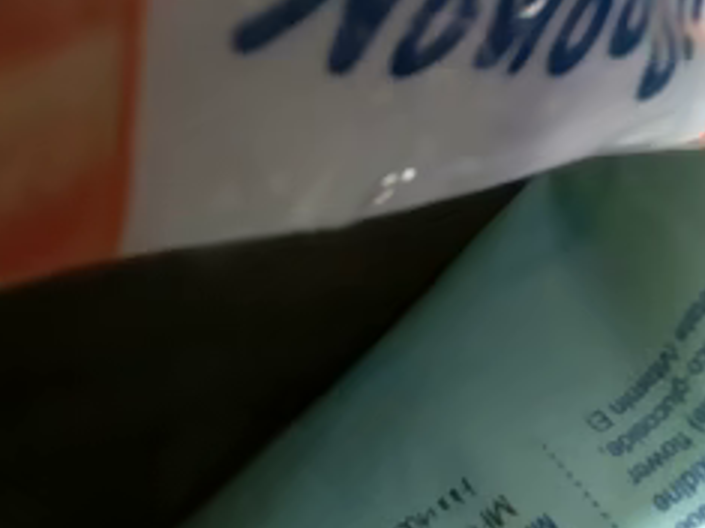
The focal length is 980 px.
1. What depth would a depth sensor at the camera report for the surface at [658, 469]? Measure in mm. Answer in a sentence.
Its depth is about 81 mm.
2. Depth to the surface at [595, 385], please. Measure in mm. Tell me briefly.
Estimated at 81 mm.
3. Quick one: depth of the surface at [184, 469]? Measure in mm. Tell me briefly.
Approximately 81 mm.
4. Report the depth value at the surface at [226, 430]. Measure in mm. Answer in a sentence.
The surface at [226, 430] sits about 82 mm away.
